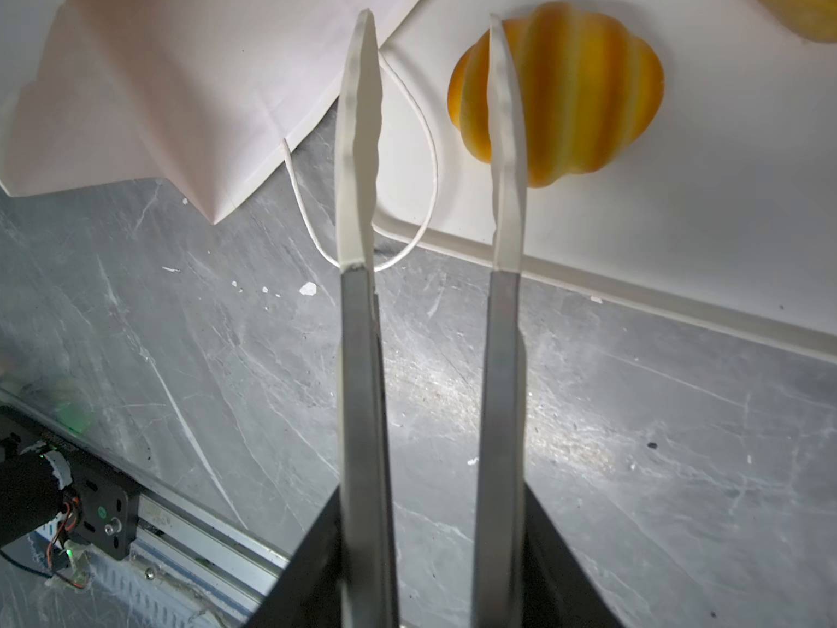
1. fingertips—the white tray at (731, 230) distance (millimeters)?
175 millimeters
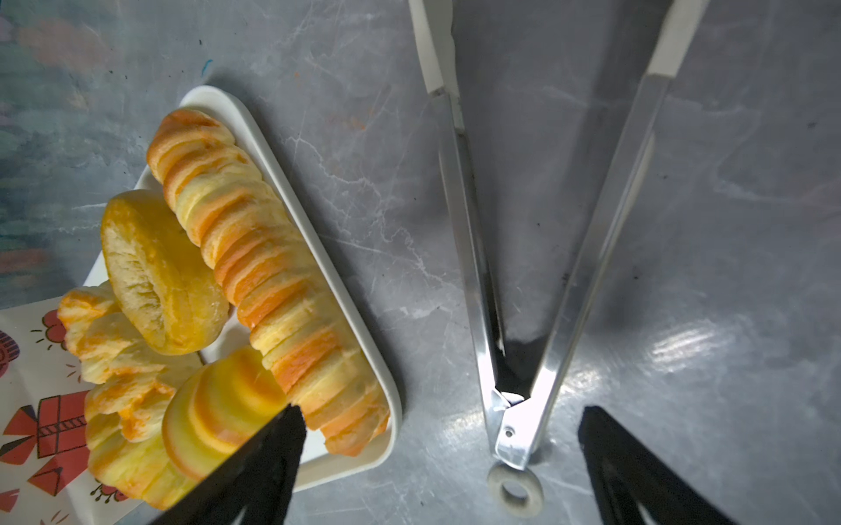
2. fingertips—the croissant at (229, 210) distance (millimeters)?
137 millimeters
